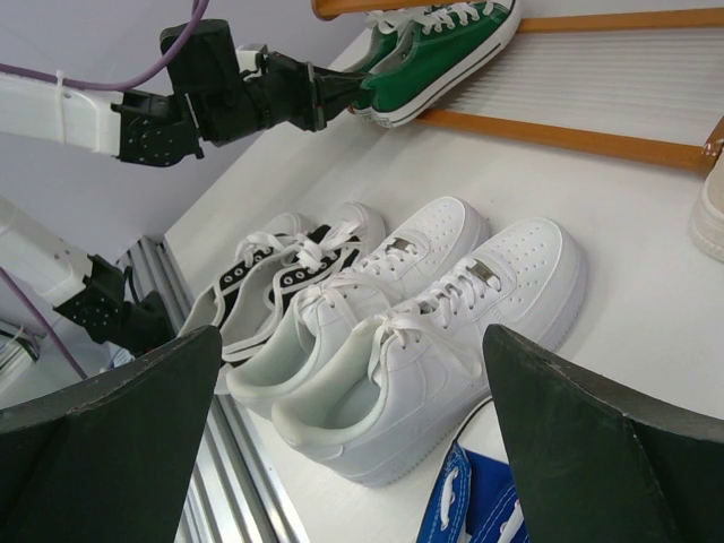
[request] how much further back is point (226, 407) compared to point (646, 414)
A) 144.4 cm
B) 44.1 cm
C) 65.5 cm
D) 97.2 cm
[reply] B) 44.1 cm
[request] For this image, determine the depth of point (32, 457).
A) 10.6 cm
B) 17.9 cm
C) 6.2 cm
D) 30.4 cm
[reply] C) 6.2 cm
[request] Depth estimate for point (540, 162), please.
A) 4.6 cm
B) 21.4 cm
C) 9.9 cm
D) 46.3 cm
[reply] D) 46.3 cm
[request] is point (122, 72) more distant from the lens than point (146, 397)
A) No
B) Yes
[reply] B) Yes
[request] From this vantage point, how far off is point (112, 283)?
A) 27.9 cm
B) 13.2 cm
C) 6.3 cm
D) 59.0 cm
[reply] D) 59.0 cm
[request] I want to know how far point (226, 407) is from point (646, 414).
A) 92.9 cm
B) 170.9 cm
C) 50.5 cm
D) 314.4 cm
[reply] C) 50.5 cm
